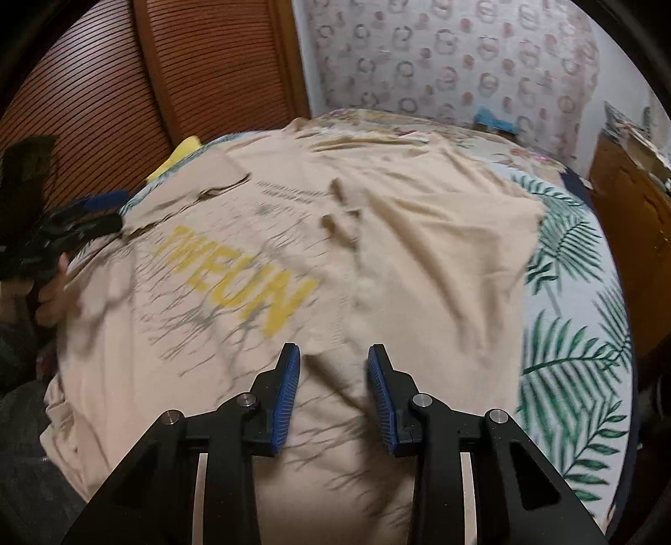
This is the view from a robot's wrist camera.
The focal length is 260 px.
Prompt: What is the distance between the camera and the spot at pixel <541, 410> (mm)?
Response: Maybe 93 mm.

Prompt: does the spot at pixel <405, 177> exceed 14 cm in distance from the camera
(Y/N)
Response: Y

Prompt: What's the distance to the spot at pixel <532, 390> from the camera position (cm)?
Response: Looks like 10.1 cm.

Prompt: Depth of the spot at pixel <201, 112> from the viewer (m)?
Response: Around 0.743 m.

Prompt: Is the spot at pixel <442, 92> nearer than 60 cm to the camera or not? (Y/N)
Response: N

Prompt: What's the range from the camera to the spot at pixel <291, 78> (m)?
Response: About 1.022 m.

